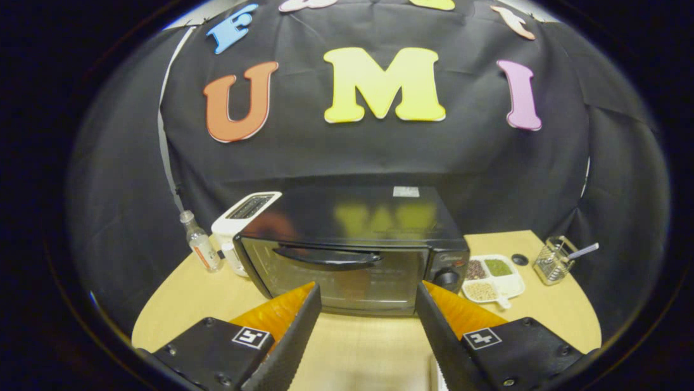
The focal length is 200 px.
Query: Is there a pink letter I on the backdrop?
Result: Yes, a pink letter I is on the black backdrop.
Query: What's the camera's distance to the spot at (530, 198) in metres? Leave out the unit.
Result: 0.530
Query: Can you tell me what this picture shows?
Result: A two-fingered gripper faces a black toaster oven on a light wood table, with small kitchen items on either side and colorful letters on a black cloth behind.
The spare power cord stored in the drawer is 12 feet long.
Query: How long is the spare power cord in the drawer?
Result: The spare power cord is 12 feet long.
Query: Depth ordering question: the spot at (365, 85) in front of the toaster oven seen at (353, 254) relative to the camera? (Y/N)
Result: N.
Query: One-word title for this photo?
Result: Kitchenette
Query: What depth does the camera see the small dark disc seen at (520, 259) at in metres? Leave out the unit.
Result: 0.359
